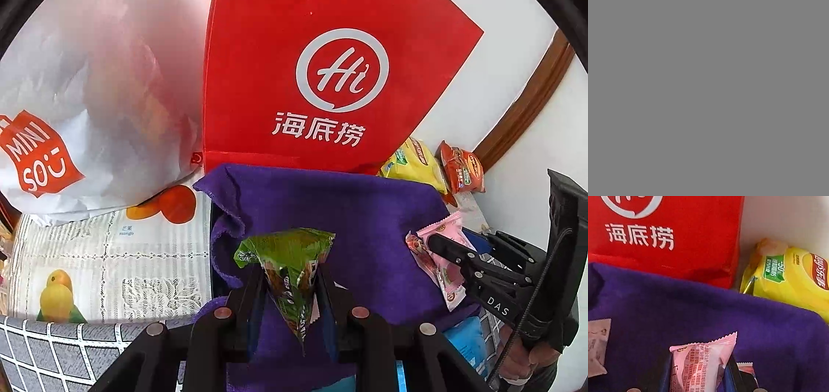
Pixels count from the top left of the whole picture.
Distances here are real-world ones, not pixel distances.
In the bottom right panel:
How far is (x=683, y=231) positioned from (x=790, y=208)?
0.165 meters

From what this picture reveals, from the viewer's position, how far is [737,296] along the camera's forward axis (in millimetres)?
222

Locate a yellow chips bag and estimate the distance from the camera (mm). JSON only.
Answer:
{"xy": [804, 284], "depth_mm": 229}

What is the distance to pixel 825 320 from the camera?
22.4 centimetres

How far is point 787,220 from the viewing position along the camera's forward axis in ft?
0.853

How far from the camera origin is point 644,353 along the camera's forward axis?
0.199 meters

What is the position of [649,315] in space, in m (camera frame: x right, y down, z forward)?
(-0.072, 0.026, 0.233)

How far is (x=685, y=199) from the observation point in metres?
0.161

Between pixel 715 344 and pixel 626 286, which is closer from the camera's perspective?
pixel 715 344

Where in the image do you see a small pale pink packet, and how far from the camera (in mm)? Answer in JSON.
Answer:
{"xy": [590, 347], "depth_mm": 174}

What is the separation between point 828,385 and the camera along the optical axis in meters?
0.148

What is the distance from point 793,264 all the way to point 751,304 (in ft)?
0.287

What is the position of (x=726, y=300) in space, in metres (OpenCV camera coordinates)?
(0.021, 0.007, 0.224)

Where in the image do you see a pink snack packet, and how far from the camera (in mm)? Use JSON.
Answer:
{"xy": [696, 386], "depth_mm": 90}

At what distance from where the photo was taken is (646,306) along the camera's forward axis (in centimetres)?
24.0

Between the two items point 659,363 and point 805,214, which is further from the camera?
point 805,214

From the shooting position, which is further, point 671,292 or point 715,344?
point 671,292

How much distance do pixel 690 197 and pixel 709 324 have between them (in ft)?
0.453

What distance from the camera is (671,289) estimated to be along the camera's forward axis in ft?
0.775

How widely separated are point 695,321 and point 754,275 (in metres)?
0.090
